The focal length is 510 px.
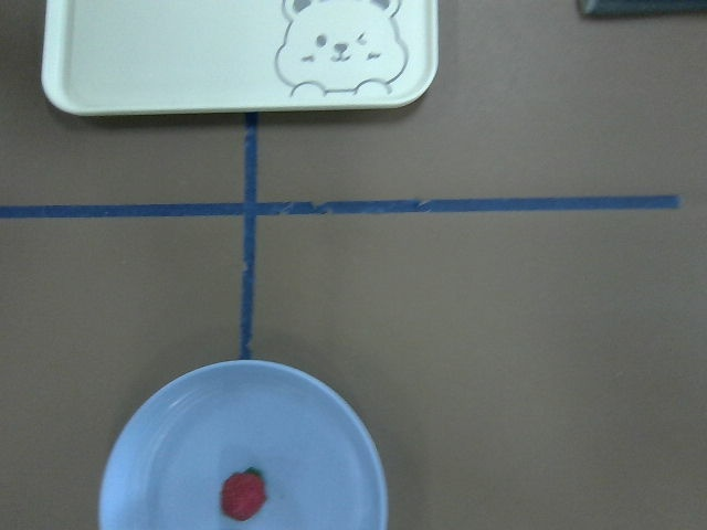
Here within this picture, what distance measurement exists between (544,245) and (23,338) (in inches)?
15.74

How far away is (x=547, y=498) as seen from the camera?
14.26 inches

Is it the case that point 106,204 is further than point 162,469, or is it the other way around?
point 106,204

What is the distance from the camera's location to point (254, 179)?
0.39 m

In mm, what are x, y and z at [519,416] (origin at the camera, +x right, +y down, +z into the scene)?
(119, 111, 368)

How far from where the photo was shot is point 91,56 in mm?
405

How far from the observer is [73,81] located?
1.326 ft

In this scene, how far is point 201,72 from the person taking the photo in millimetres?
398

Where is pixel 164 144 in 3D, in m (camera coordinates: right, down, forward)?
(-0.149, -0.093, 0.398)

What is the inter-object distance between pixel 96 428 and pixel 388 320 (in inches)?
9.17

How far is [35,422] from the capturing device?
38.4 cm

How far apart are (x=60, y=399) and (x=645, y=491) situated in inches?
17.04

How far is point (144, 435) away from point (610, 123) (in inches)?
16.14

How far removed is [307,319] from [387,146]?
0.14 m

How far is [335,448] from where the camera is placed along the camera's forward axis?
367mm

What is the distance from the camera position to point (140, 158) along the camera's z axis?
0.40m

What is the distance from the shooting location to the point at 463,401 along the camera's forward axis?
1.217ft

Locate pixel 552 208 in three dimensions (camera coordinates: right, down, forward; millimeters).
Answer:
(147, -41, 379)

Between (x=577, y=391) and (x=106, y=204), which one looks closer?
(x=577, y=391)

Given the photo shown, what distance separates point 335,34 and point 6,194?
0.943 ft
